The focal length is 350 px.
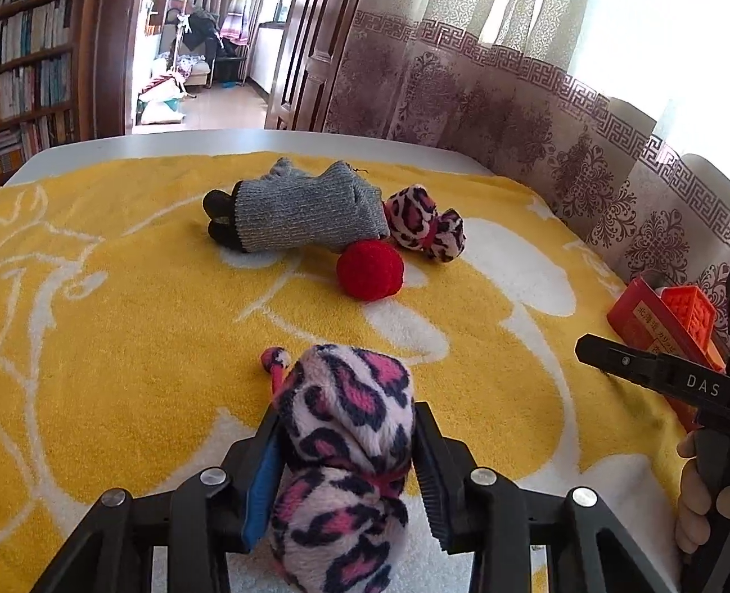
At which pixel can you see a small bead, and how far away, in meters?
(275, 358), 0.155 meters

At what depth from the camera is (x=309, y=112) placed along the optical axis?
3.774 ft

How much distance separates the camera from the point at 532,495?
0.226 ft

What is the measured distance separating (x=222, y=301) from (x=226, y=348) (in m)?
0.035

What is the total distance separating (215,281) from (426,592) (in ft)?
0.639

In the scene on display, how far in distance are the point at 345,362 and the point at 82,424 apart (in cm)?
12.1

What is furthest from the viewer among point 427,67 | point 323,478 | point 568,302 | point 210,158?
point 427,67

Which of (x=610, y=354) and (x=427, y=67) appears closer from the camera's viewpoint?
(x=610, y=354)

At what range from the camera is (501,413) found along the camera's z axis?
0.569 feet

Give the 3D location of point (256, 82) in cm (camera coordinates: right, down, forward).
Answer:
(-127.3, -264.5, 349.1)

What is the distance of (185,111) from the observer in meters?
2.650

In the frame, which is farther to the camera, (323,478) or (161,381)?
(161,381)

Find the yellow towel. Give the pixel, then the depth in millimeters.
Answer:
(91, 375), 124 millimeters

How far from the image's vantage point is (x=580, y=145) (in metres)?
0.473

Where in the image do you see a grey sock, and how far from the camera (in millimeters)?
(303, 213), 192 millimeters

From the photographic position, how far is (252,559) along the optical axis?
0.091 metres

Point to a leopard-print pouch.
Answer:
[344,466]

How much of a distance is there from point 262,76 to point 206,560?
442.9cm

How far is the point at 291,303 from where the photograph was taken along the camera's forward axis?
19.8 cm

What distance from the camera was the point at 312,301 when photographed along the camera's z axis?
204 mm

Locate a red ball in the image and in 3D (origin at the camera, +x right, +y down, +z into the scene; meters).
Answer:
(370,269), at (0.003, -0.015, 0.198)

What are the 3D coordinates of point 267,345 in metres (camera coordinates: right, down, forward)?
(-0.050, 0.025, 0.170)
